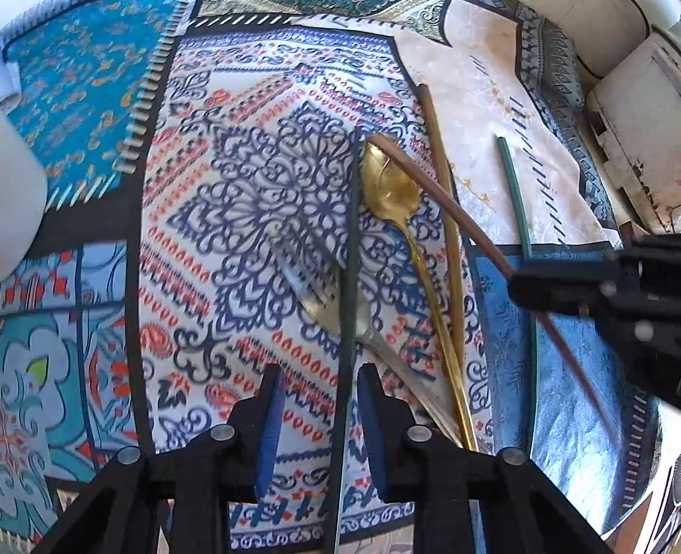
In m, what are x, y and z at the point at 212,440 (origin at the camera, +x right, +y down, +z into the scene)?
(-0.032, 0.041, 0.067)

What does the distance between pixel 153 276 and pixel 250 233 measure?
0.158 ft

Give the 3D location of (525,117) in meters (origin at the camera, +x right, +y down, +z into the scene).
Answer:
(0.162, -0.140, 0.214)

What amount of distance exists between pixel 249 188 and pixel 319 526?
0.533 feet

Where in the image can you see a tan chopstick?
[445, 210]

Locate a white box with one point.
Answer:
[650, 133]

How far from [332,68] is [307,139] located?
0.234ft

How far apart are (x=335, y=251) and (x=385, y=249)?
0.03 m

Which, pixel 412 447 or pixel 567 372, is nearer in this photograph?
pixel 412 447

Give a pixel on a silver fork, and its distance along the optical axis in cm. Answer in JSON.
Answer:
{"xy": [317, 292], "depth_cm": 13.8}

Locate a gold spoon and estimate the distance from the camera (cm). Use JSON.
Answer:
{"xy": [386, 190], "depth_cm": 15.2}

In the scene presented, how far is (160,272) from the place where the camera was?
122 mm

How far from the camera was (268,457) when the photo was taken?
0.245 feet

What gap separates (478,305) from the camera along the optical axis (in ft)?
0.52

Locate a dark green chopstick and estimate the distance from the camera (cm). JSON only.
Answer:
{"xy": [347, 292], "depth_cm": 14.1}

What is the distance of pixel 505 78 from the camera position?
0.25m

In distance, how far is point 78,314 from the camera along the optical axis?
0.11 metres

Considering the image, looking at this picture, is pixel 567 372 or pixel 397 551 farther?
pixel 567 372

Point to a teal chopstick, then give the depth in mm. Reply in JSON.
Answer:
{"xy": [517, 195], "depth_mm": 186}

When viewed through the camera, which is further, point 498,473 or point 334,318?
point 334,318

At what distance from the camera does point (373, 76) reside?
0.622ft

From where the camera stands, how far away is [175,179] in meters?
0.14

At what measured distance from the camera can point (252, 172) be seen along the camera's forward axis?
0.15m
